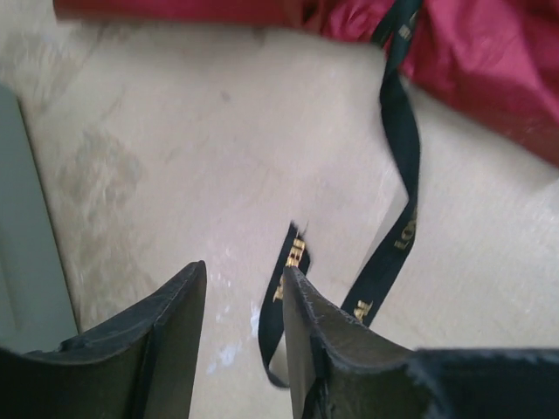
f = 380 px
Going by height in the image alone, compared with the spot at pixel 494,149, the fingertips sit lower.
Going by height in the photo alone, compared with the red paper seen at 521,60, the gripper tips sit lower.
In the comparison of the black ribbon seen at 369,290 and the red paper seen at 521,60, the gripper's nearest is the black ribbon.
